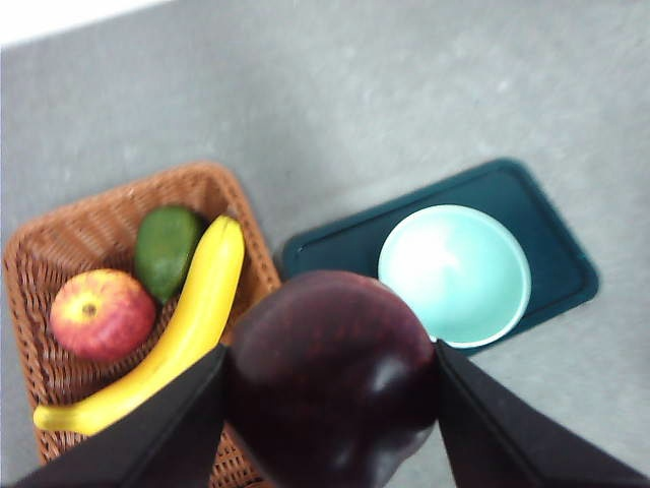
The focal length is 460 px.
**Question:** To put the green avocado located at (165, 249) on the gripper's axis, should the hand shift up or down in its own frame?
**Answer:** down

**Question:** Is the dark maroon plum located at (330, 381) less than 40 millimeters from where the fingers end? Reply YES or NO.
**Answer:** YES

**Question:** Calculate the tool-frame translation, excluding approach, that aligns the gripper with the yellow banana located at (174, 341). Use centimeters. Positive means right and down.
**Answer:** -12.4, 12.6

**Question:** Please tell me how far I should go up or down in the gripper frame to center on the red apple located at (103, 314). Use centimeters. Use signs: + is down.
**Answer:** 9.8

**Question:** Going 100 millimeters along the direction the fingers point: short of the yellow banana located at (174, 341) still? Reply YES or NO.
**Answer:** YES

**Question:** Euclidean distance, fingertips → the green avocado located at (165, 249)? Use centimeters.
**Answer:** 28.8

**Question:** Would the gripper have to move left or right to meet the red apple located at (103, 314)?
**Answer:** left

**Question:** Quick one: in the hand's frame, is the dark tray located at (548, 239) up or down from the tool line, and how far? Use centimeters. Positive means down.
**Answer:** 8.2

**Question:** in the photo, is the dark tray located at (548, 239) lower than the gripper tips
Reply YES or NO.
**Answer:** NO

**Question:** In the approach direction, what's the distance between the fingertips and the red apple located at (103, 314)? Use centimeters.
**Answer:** 19.8

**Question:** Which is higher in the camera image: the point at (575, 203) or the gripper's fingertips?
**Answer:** the point at (575, 203)

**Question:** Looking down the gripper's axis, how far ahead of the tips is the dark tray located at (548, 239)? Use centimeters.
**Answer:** 32.0

